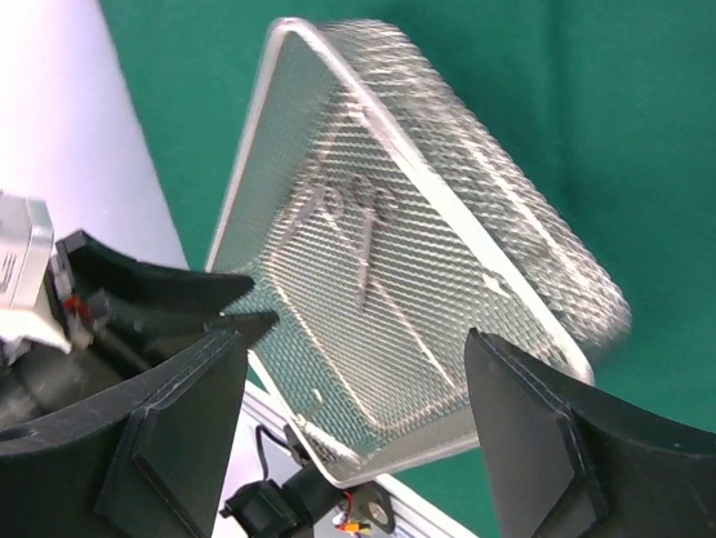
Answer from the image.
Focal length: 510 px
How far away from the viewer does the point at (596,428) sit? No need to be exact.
I'd estimate 0.07m.
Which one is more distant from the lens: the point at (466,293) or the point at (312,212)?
The point at (312,212), I'd say.
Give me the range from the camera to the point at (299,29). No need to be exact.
The depth is 0.26m.
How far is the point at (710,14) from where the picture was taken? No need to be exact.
It's roughly 0.19m from the lens.
